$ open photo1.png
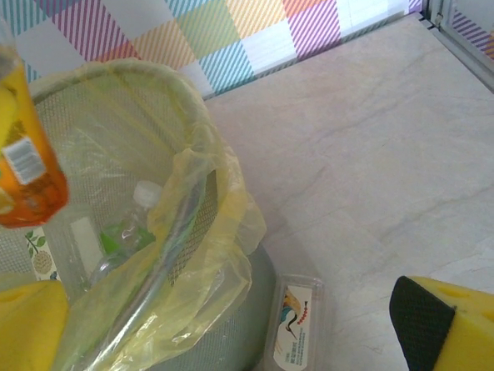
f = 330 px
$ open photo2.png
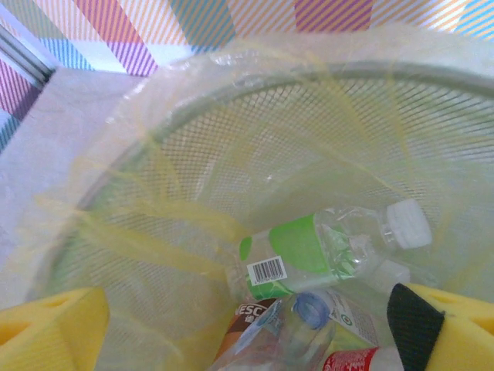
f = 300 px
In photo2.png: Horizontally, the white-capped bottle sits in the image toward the right.
